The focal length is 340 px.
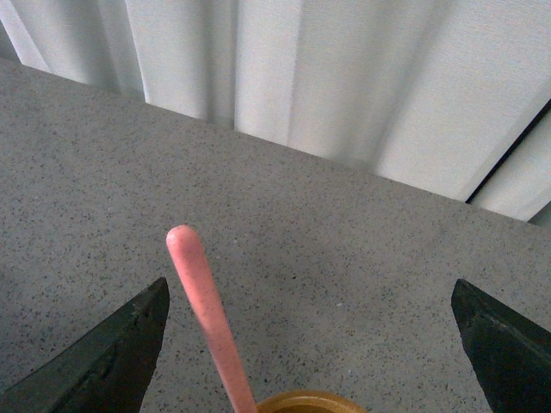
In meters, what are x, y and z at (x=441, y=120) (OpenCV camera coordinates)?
(0.170, -0.093, 0.350)

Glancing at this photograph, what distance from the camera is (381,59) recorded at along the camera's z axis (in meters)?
0.355

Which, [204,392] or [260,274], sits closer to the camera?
[204,392]

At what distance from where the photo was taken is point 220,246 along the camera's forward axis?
0.331m

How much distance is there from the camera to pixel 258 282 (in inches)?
12.21

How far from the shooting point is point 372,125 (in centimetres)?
42.1

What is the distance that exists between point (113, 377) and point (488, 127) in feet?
1.238

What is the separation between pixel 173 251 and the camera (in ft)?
0.271

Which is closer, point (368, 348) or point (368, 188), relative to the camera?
point (368, 348)

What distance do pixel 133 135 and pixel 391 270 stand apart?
0.337m

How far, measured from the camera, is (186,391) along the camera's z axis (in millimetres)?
247

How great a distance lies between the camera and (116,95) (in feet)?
1.538

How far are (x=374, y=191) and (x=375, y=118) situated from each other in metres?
0.089

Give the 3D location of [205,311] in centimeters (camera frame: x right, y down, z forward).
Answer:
(-1.9, 2.7, 9.2)

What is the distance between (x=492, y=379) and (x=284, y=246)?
260mm

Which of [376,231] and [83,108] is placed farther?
[83,108]

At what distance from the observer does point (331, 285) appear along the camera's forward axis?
0.318m
